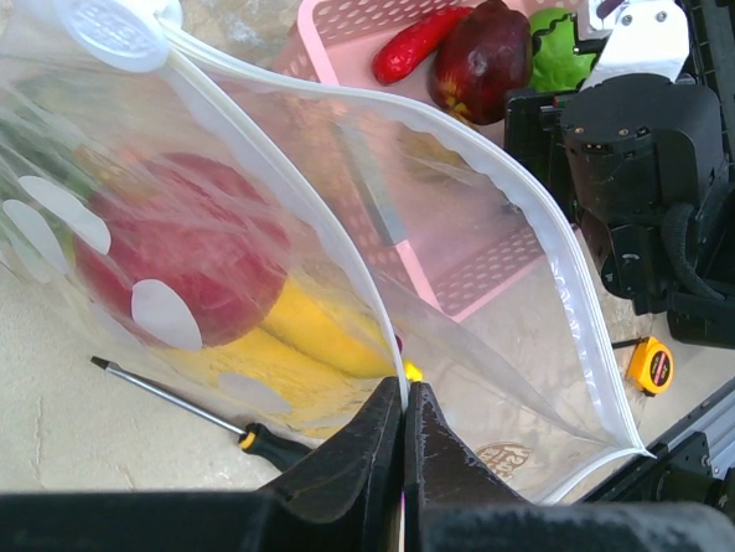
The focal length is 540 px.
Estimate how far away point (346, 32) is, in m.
0.385
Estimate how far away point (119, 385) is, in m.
0.312
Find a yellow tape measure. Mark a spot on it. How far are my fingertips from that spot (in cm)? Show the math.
Where the fingertips would meet: pixel (408, 388), depth ≈ 14.8 cm
Yellow tape measure: pixel (650, 364), depth ≈ 59.0 cm
Forward = object depth - fingertip depth = 59.0 - 14.8 = 44.2 cm
Right of the fingertips ≈ 24.5 cm
Down from the fingertips ≈ 4.6 cm
Distance = √(forward² + right² + down²) = √(44.2² + 24.5² + 4.6²) = 50.7 cm
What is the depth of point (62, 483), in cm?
29.6
